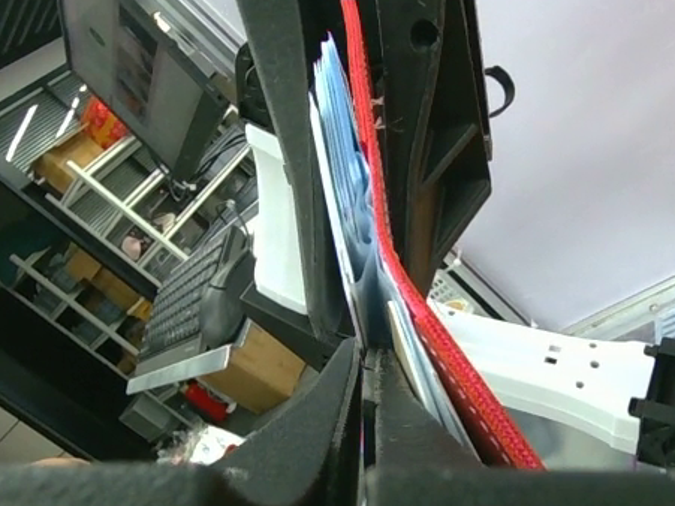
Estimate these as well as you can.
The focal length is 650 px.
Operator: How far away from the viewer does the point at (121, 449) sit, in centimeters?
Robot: About 431.8 centimeters from the camera.
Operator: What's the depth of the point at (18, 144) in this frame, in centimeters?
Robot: Around 442.5 centimeters.
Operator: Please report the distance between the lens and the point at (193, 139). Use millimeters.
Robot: Depth: 711 millimeters.
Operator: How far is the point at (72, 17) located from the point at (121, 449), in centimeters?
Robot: About 409.8 centimeters apart.
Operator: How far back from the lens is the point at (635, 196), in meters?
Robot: About 0.660 meters.
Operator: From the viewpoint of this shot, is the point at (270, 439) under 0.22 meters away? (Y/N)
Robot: Y.
